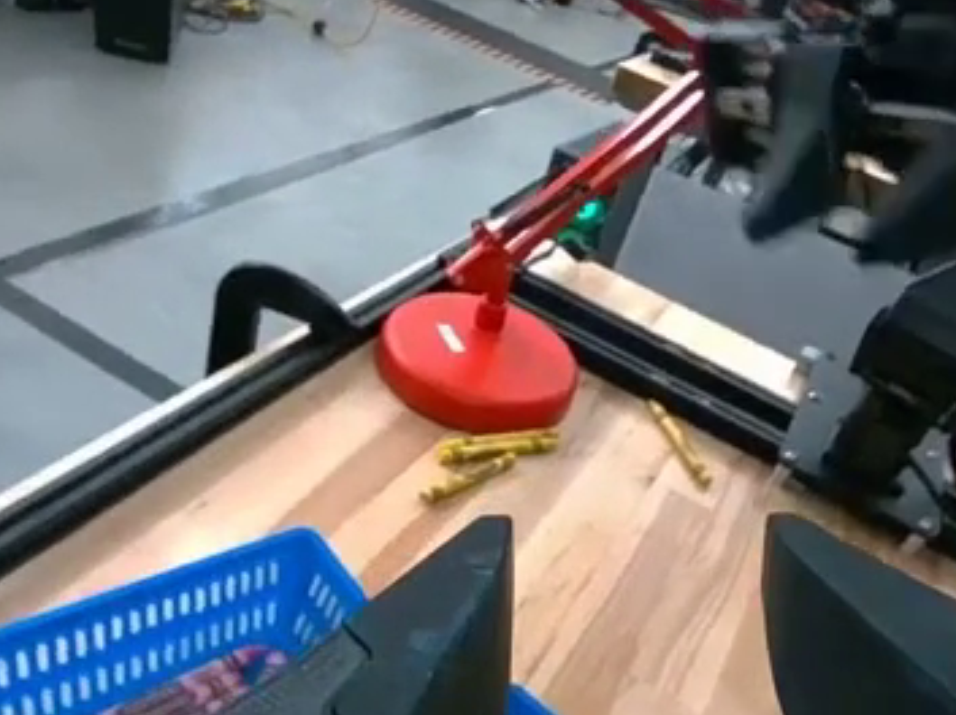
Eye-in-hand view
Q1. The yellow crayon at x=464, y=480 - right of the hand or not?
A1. nope

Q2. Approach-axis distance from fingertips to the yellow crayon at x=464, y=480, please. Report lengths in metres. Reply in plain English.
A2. The forward offset of the yellow crayon at x=464, y=480 from the gripper's fingertips along the gripper's pointing direction is 0.407 meters.

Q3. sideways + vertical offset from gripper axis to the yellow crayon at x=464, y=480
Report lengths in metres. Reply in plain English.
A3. In the end effector's frame, pointing the fingers straight at the yellow crayon at x=464, y=480 calls for a shift of 0.074 meters to the left and 0.176 meters down.

